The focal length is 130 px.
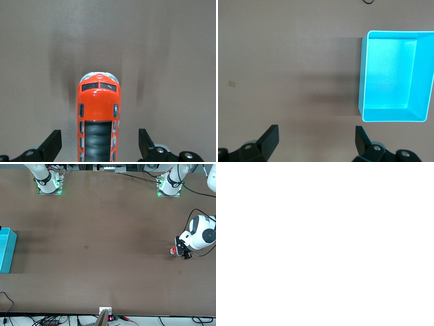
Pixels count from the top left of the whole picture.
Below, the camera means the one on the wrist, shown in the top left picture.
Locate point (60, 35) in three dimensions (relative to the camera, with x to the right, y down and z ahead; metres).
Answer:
(-0.059, -0.057, 0.159)

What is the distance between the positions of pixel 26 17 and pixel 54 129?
0.476 ft

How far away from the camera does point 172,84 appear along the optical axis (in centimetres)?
18.2

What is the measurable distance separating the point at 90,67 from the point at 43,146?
9.9 centimetres

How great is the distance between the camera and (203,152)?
208 millimetres

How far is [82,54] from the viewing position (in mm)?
165

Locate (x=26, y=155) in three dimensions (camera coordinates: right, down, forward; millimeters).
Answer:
(-64, 57, 100)

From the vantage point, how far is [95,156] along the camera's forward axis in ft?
0.440

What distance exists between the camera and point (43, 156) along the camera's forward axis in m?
0.109

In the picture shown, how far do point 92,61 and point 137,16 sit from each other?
8.0cm

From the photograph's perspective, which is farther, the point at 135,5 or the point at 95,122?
the point at 135,5

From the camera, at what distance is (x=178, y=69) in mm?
179

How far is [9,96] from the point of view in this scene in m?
0.167

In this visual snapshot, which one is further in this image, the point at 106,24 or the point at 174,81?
the point at 174,81

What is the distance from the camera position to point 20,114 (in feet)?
0.565

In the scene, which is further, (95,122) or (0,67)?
(0,67)

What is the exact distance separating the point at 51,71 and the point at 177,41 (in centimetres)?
16.9

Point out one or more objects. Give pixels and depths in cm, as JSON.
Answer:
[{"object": "bus", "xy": [98, 118], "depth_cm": 12.9}]
